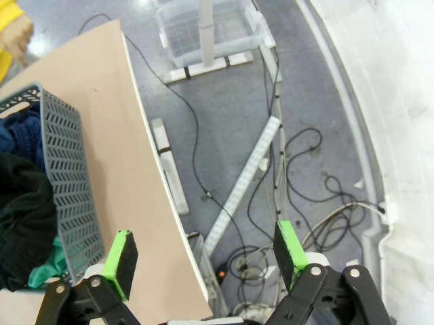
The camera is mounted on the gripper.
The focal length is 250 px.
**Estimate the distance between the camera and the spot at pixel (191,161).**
4.2 feet or so.

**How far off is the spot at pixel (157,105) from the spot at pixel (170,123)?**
Around 0.4 feet, point to point.

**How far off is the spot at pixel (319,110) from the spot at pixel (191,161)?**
2.5 feet or so.

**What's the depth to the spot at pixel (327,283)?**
The spot at pixel (327,283) sits about 0.3 feet away.

